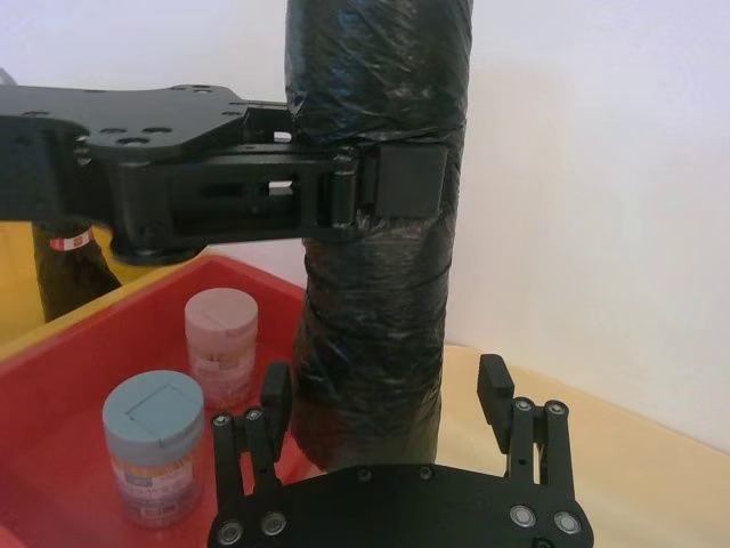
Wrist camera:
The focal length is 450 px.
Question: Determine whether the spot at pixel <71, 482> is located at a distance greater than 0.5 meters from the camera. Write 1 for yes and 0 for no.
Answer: 0

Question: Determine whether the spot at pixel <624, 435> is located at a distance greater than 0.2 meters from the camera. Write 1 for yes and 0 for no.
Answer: 1

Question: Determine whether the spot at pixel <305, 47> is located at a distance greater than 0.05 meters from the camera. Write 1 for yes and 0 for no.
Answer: 1

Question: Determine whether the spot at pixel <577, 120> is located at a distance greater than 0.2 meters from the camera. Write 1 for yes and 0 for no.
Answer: 1

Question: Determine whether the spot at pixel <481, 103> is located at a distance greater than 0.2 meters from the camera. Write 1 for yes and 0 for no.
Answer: 1

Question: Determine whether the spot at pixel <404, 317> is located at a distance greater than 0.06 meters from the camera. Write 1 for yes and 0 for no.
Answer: 1

